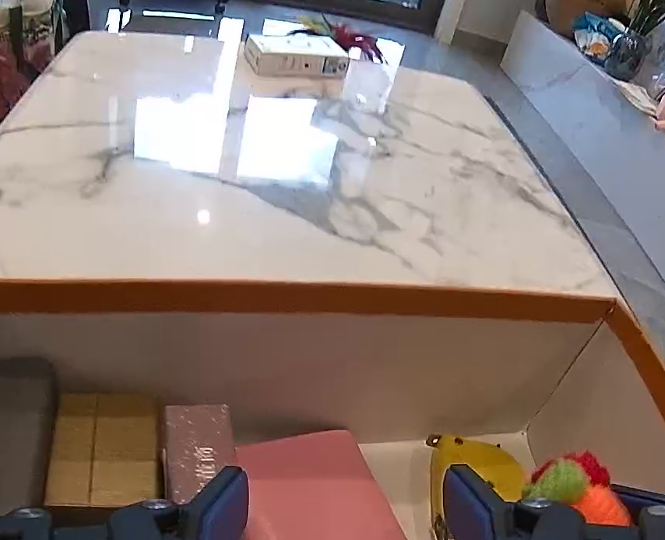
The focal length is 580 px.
- How far is pixel (471, 33) from me, looking through this camera in m? Leave out the unit.
= 2.518
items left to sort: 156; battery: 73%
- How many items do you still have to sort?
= 156 items
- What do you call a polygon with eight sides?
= An octagon
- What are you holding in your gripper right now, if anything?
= Nothing that can be seen
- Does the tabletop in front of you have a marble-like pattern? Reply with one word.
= Yes
- How far does the point seen at (285, 297) sit from the grey case seen at (1, 436) in m? Leave out the unit.
= 0.119
- As seen in the photo, which lies farther from the camera: the pink pouch seen at (332, 521) or the grey case seen at (1, 436)?
= pink pouch
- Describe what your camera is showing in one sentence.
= A glossy white marble-patterned tabletop with a small box on its far end, above an open compartment with an orange-brown edge that holds boxes, a flat pinkish-red item, a yellow object and a colourful fuzzy item.
